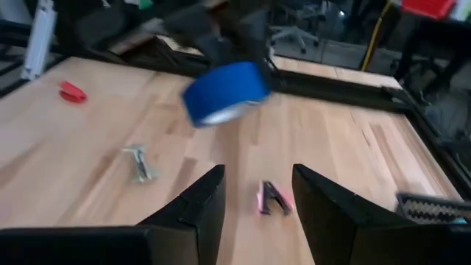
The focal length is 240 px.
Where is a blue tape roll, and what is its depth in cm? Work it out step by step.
Location: (219, 96)
Endpoints: (188, 112), (261, 75)
Apparent span = √((261 - 188)² + (112 - 75)²) = 82 px
True span ≈ 5.3 cm
Distance = focal length × true span / apparent span = 240 × 5.3 / 82 = 15.5 cm
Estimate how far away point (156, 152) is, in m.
0.339
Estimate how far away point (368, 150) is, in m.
0.398
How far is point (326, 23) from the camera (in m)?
3.056
